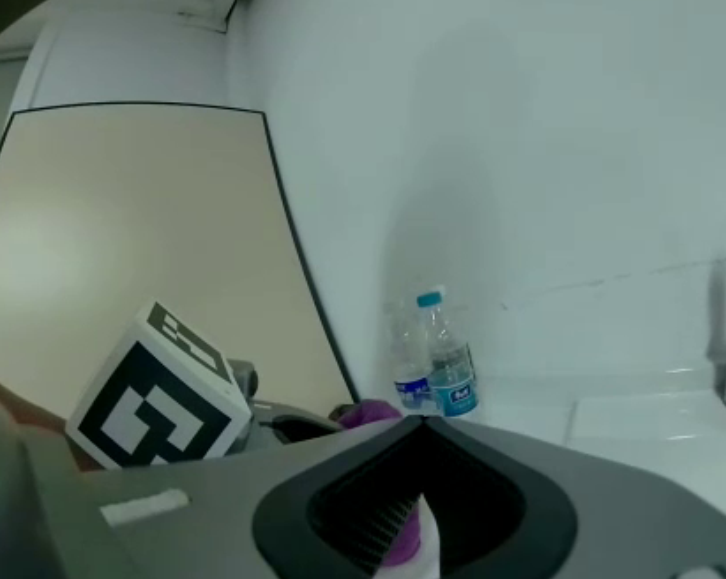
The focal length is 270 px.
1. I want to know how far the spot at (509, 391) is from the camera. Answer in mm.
around 403 mm
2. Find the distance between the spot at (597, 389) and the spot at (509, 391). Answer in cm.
around 15.2 cm
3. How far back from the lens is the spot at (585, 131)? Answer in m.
around 0.249 m
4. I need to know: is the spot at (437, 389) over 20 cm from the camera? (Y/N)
Y
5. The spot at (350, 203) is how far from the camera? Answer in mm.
around 631 mm
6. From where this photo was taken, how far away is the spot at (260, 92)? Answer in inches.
around 36.7 in
